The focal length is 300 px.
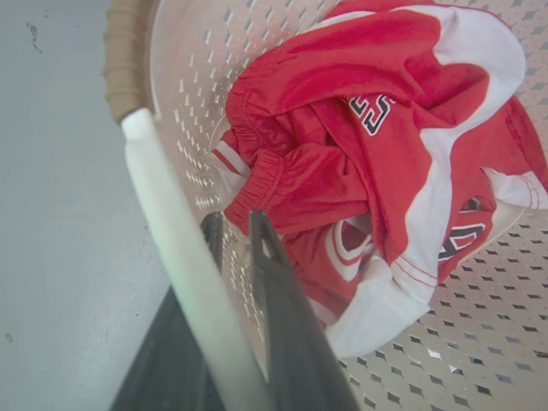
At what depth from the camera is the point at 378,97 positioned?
0.18m

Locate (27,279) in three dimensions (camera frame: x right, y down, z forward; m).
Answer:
(-0.342, 0.103, 0.380)

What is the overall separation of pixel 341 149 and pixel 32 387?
1.751 ft

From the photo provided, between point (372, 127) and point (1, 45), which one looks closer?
point (372, 127)

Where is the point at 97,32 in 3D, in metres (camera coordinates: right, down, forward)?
(-0.237, -0.233, 0.372)

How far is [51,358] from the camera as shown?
0.39 m

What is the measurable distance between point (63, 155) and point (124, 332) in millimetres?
262

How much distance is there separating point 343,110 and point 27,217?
0.43 m

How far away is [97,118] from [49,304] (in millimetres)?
270

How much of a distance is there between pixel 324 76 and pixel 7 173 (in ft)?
1.43

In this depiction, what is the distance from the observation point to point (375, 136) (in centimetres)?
17.9

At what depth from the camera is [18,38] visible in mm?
356

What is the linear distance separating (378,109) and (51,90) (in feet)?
1.38

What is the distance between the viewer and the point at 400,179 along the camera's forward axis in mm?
179

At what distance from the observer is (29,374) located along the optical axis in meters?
0.39

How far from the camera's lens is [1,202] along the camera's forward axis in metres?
0.37

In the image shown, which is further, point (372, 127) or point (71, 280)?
point (71, 280)

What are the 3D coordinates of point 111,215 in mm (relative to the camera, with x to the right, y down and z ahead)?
(-225, 14, 396)

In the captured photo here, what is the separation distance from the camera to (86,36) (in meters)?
0.37

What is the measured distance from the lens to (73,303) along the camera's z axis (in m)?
0.40
